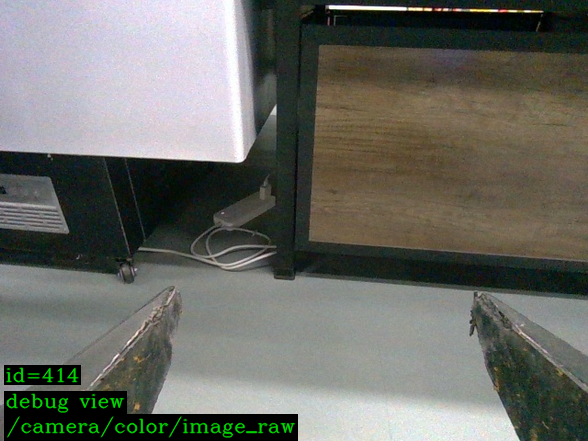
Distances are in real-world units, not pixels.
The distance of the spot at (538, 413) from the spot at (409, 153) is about 672 mm.
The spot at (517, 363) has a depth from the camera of 82 mm.
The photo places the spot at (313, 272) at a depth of 881 mm.
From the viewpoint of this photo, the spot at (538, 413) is 76 mm away.
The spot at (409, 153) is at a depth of 702 mm.
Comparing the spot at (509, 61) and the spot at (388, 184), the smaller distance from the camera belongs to the spot at (509, 61).
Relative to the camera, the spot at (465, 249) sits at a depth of 796 mm.
